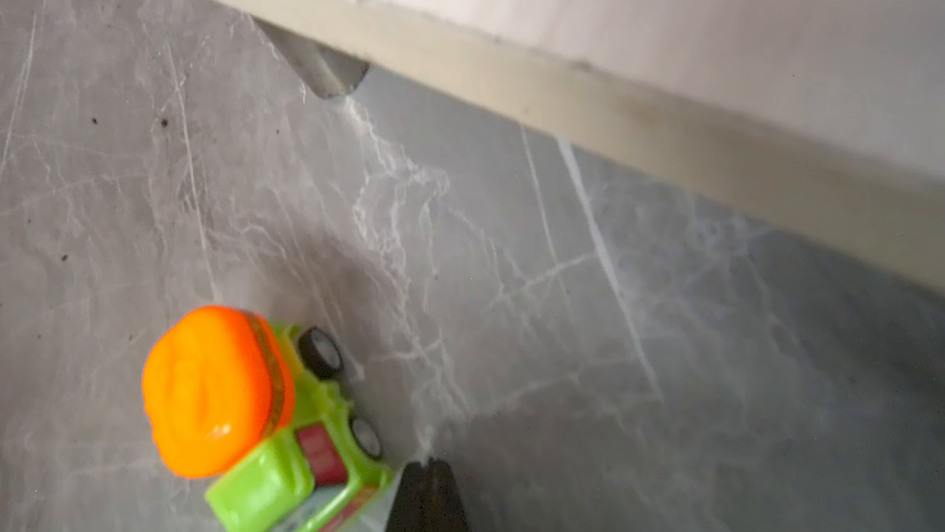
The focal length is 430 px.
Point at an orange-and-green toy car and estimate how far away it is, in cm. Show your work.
Position in the image: (251, 414)
Edges: (182, 320), (347, 520)
Size in the image = sqrt((347 - 182)^2 + (520 - 320)^2) = 259 px
Physical size ≈ 5.3 cm
Distance from the camera = focal length * physical size / size in the image = 430 * 5.3 / 259 = 8.8 cm
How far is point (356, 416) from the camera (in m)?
0.108
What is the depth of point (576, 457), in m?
0.093
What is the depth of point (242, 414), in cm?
8.0
